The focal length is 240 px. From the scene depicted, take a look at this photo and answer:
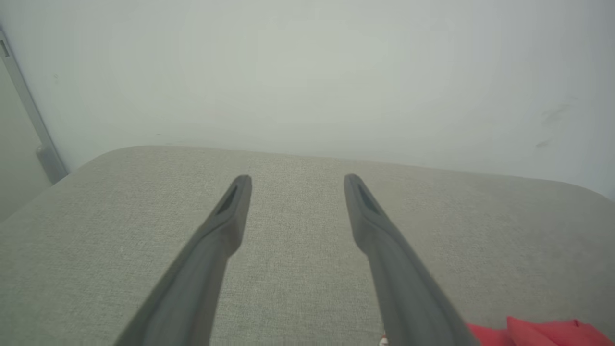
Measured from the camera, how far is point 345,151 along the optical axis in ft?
2.281

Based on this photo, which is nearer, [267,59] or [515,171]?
[267,59]

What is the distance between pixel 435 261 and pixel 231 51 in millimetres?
581

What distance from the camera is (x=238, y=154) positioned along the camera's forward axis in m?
0.479

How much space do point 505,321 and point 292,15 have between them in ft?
2.023

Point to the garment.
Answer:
(538,332)

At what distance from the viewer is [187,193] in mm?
349

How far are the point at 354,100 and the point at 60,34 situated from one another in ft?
2.461

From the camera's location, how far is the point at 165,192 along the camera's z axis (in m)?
0.348

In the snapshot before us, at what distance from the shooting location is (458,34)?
1.755 ft

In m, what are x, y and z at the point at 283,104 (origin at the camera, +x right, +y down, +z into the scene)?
(-0.061, -0.159, 0.625)

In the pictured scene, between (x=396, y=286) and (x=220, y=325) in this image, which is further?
(x=220, y=325)

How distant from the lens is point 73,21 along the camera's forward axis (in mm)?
526

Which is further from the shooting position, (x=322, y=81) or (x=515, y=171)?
(x=515, y=171)

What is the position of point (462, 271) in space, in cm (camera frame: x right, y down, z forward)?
(18.3, 12.6, 27.0)

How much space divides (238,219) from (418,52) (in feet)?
2.052

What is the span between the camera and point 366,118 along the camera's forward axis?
2.110ft

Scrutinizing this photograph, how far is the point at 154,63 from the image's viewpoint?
0.575 m
